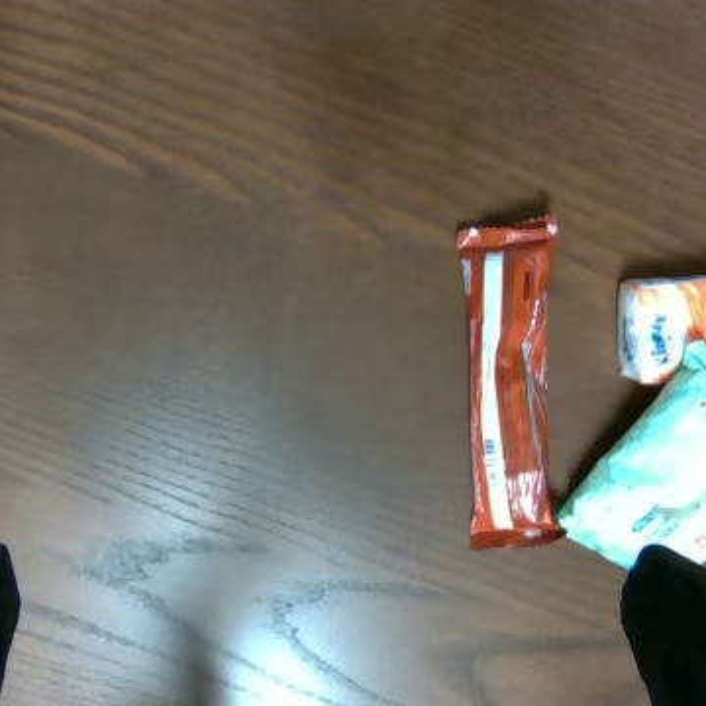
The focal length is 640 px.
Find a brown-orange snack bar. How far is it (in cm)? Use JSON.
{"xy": [506, 253], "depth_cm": 33.6}
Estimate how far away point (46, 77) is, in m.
0.339
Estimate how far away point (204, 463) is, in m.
0.359
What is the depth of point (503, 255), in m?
0.336
